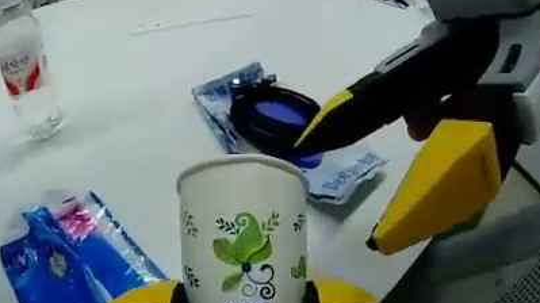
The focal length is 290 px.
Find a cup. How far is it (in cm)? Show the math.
Location: (242, 200)
Opposite edges: (183, 257), (306, 250)
Size in pixels = √((306 − 183)² + (257 − 250)²) = 123 px
Actual size ≈ 5.1 cm
Depth = focal length × actual size / size in pixels = 290 × 5.1 / 123 = 12.0 cm
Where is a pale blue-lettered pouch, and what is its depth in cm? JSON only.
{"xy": [336, 172], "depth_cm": 25.7}
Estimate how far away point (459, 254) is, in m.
0.193
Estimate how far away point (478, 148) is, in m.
0.059
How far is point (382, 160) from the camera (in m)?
0.275
